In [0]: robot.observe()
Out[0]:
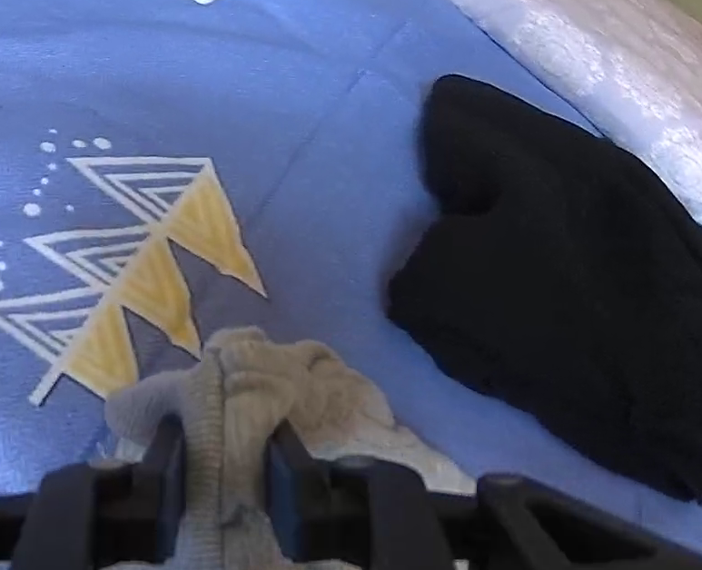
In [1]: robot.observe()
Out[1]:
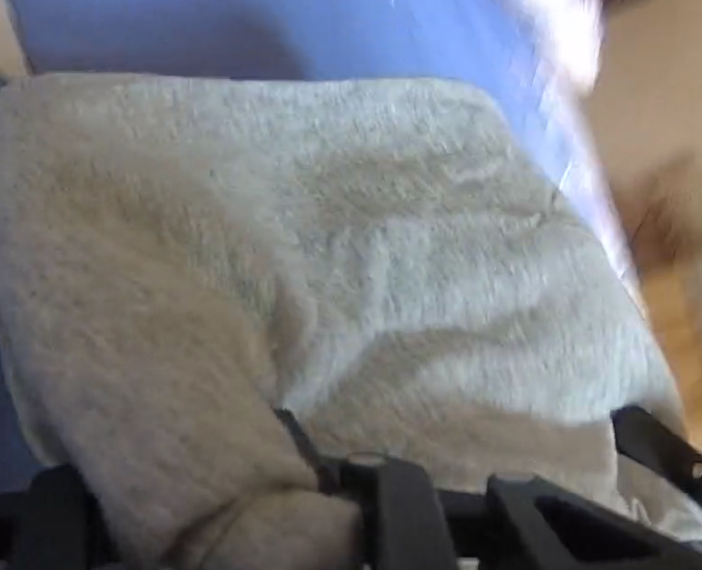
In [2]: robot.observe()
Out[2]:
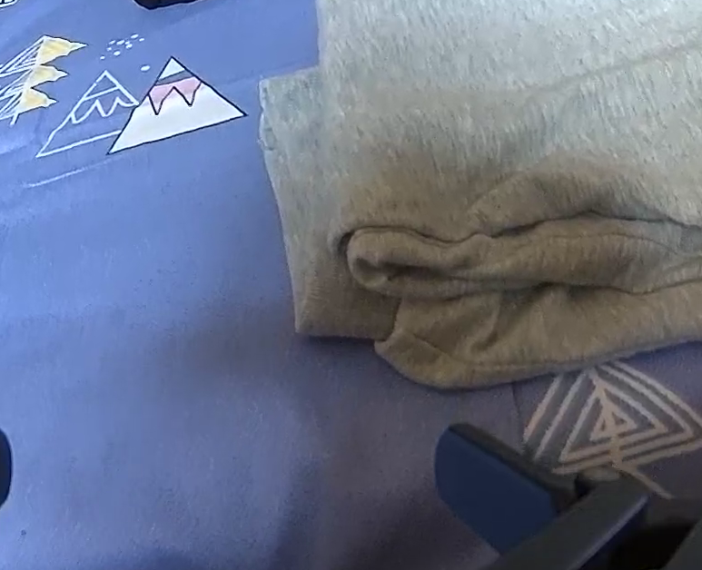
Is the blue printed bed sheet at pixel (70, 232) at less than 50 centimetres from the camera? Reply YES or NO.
YES
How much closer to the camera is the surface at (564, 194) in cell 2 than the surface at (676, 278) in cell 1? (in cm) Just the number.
123.1
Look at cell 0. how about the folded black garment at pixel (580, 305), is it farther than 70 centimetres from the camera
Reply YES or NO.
NO
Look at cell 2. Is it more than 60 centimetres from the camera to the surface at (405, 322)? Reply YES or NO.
NO
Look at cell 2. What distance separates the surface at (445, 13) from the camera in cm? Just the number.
30.1
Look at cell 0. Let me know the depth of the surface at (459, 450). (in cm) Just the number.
27.2
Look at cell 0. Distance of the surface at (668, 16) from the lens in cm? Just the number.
104.9
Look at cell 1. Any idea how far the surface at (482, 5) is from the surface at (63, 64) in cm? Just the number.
80.3
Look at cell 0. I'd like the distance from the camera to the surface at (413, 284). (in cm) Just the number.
28.0
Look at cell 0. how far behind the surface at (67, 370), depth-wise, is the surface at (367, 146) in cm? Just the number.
17.7
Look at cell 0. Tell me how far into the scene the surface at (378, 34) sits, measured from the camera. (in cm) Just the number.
47.7
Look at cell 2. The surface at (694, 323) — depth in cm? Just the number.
22.1
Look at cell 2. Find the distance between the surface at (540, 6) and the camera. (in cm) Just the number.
30.9
